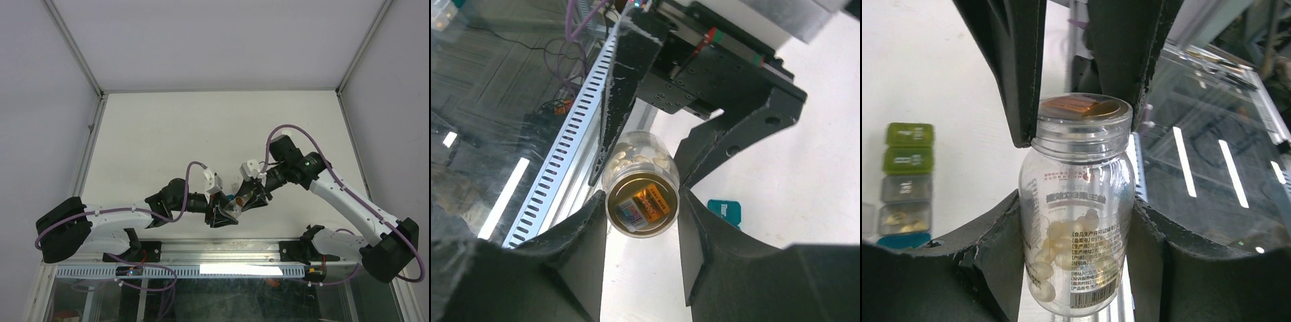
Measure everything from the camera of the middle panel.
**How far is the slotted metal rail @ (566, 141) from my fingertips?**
26.5 cm

